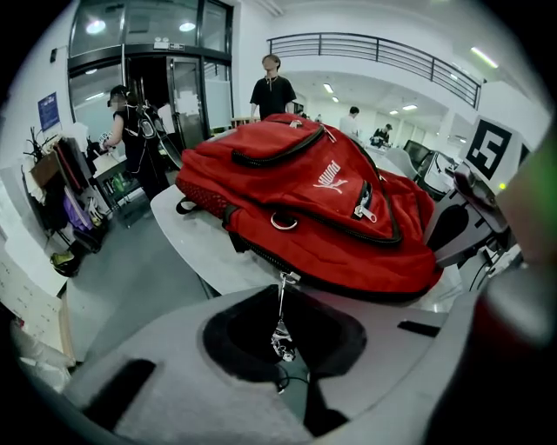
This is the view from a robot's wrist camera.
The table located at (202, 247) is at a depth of 6 inches.
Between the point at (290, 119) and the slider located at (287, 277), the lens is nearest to the slider located at (287, 277).
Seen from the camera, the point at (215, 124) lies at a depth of 107 inches.
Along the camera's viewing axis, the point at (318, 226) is 6 inches out.
